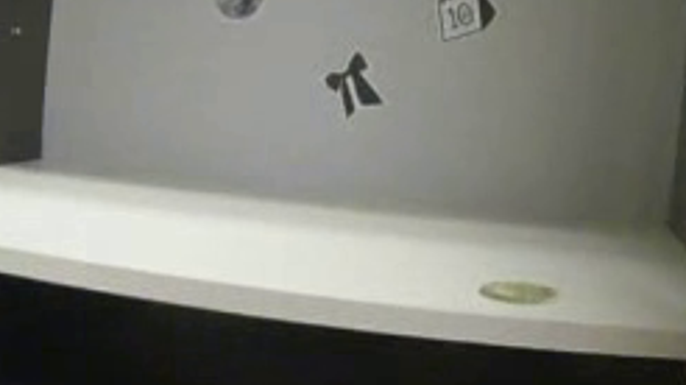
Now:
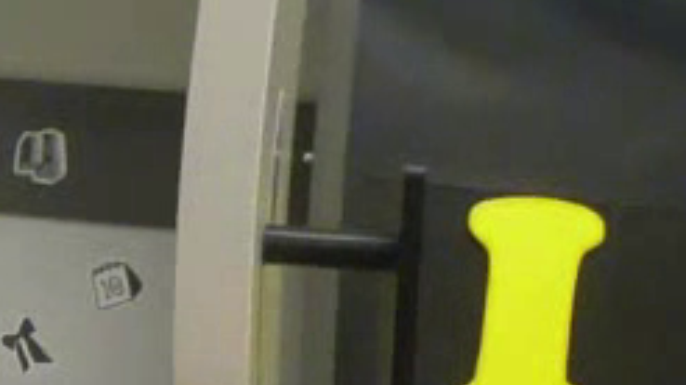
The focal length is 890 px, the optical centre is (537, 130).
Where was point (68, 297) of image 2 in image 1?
[408, 28]
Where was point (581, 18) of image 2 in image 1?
out of view
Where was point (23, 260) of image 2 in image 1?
out of view
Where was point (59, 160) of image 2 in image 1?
out of view
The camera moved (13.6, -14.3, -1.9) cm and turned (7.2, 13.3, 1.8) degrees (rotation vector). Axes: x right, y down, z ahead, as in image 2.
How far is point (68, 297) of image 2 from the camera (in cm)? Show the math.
Match in image 1: (408, 28)
Lens distortion: too large to triangulate
Estimated depth ≈ 61.8 cm
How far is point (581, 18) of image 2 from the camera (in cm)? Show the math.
Match in image 1: out of view, so can't triangulate
Estimated depth ≈ 103.8 cm
